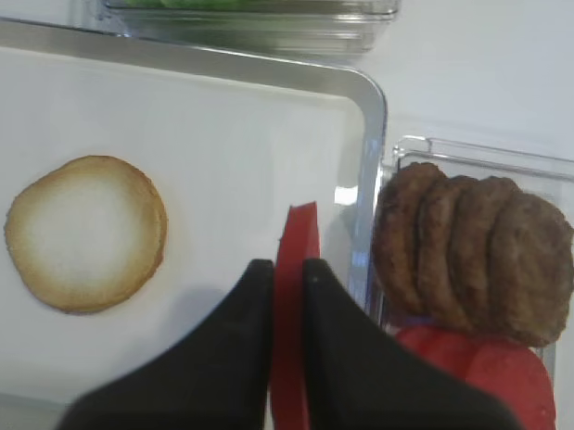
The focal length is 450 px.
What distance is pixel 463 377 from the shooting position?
25.5 centimetres

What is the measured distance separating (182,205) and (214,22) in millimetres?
122

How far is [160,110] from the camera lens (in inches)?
12.39

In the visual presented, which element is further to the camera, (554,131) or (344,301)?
(554,131)

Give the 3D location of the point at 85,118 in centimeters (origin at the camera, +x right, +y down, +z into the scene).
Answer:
(-13.8, -6.7, 31.2)

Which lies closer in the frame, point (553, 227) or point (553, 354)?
point (553, 227)

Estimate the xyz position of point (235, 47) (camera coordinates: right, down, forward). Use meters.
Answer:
(-0.036, -0.116, 0.311)

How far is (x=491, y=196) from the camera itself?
0.247m

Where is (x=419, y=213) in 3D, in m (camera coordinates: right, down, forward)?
(0.071, -0.001, 0.243)

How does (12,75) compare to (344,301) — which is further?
(12,75)

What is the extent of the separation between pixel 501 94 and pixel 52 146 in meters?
0.315

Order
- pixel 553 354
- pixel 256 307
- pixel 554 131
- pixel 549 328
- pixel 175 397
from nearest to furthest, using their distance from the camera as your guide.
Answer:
pixel 175 397
pixel 256 307
pixel 549 328
pixel 553 354
pixel 554 131

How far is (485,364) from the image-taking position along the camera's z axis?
262 mm

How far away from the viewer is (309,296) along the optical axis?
0.098 metres

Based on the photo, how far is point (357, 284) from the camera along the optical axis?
29.7 cm

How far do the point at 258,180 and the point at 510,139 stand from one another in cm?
17.9

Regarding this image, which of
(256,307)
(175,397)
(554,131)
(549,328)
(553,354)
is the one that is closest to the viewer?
(175,397)

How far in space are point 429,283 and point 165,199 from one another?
17.6cm

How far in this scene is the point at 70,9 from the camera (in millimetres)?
323

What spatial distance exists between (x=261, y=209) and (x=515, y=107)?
195 mm

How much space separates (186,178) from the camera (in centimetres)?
30.7

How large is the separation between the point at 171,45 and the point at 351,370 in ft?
0.923

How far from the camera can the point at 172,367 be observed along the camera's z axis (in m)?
0.068
